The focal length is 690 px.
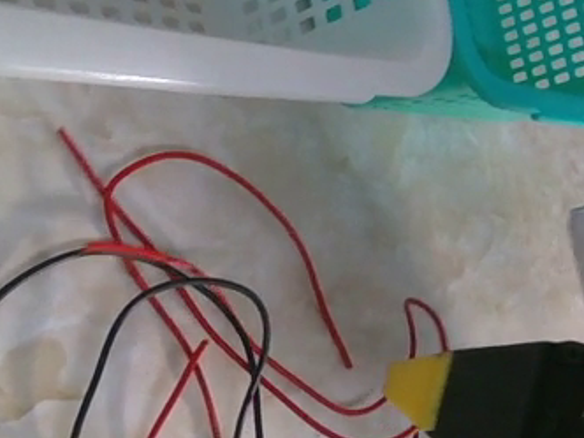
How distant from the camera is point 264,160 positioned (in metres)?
0.36

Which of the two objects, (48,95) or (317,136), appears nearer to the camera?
(48,95)

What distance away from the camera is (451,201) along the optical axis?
1.537 feet

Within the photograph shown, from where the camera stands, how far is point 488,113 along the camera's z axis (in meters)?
0.44

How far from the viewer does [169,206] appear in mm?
310

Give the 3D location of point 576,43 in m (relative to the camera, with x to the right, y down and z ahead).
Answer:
(0.199, -0.123, 0.510)

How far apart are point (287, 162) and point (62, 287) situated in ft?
0.48

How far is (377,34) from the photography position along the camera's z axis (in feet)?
0.99

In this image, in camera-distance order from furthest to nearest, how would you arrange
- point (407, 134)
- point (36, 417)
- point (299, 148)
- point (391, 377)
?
1. point (407, 134)
2. point (299, 148)
3. point (391, 377)
4. point (36, 417)

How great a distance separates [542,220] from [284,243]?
0.918 ft

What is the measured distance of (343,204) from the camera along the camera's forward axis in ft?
1.29

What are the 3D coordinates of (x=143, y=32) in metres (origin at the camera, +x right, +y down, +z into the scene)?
(-0.041, -0.051, 0.189)

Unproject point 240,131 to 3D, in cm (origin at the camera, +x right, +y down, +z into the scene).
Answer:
(-2.6, -4.4, 34.9)

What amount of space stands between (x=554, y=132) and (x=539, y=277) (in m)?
0.14

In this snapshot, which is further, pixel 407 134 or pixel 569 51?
pixel 569 51

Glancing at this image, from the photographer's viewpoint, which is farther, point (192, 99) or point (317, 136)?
point (317, 136)

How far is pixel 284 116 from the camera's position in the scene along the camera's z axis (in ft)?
1.23

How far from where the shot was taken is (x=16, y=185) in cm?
26.1

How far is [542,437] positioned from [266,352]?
4.79 inches

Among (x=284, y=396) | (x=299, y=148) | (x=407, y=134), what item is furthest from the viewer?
(x=407, y=134)

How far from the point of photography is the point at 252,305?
0.33 metres

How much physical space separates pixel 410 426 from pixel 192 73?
266 millimetres

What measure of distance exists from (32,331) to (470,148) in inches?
13.62
